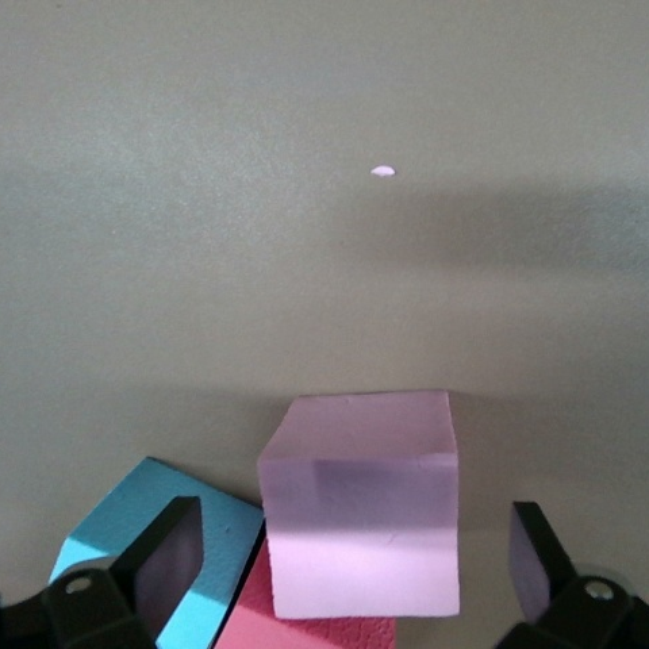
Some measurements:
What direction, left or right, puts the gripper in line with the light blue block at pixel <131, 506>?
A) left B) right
A) left
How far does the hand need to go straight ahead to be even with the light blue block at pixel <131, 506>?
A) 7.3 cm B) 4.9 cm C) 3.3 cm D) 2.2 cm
C) 3.3 cm
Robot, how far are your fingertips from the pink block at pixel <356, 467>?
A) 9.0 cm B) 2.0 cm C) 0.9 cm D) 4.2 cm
B) 2.0 cm
